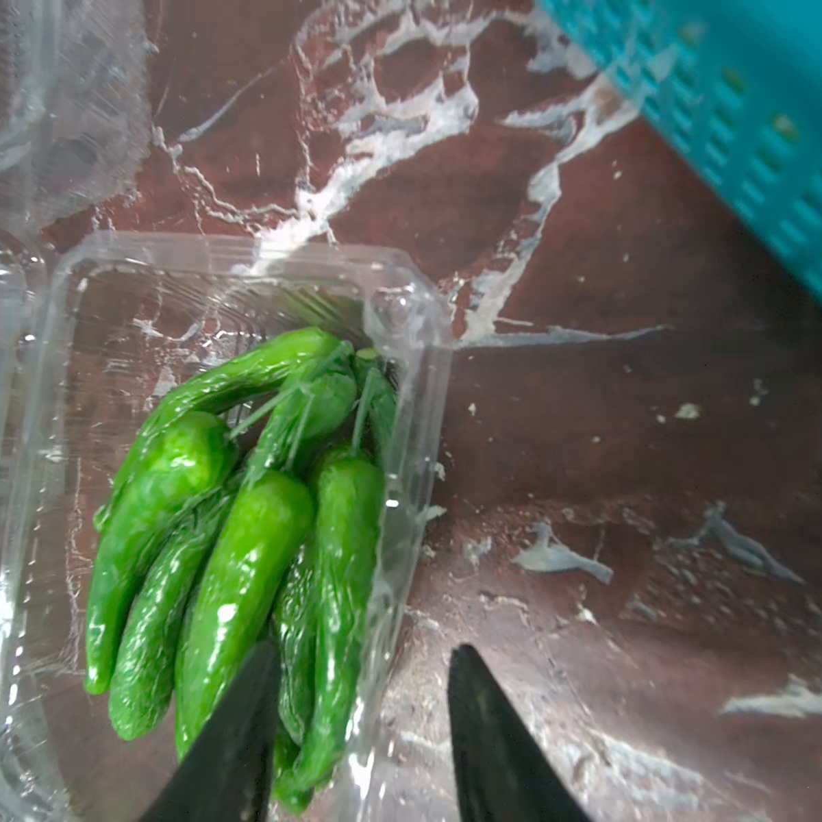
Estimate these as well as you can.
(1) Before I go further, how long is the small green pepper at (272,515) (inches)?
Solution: Maybe 2.8 in.
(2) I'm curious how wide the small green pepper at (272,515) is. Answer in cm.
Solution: About 2.0 cm, judging by the image.
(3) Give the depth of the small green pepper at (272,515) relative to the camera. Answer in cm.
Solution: 12.7 cm from the camera.
